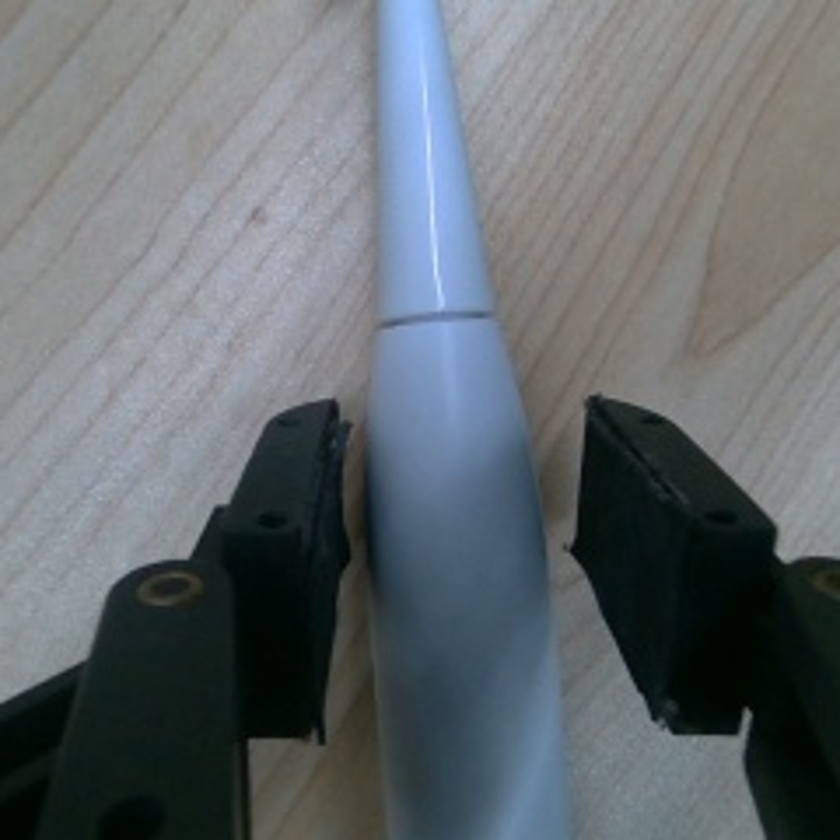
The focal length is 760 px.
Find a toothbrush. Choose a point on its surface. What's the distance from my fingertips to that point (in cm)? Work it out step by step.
Where the fingertips would meet: pixel (450, 470), depth ~ 11.4 cm
Toothbrush: pixel (460, 586), depth ~ 8.2 cm
Forward = object depth - fingertip depth = 8.2 - 11.4 = -3.2 cm
Right of the fingertips ~ -0.2 cm
Down from the fingertips ~ 1.0 cm
Straight-line distance = sqrt(forward**2 + right**2 + down**2) = sqrt((-3.2)**2 + (-0.2)**2 + 1.0**2) = 3.4 cm
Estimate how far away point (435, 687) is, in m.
0.083
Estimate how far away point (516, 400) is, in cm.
8.7
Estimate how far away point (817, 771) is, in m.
0.062
